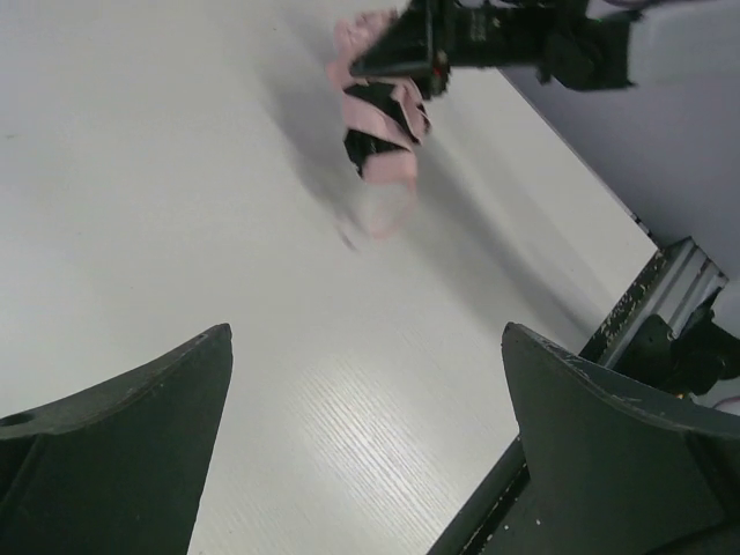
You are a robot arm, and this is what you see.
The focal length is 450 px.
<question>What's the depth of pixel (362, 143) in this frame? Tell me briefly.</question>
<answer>46 cm, roughly.</answer>
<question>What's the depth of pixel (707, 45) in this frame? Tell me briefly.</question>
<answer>35 cm, roughly.</answer>
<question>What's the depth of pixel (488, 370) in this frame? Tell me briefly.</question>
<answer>49 cm, roughly.</answer>
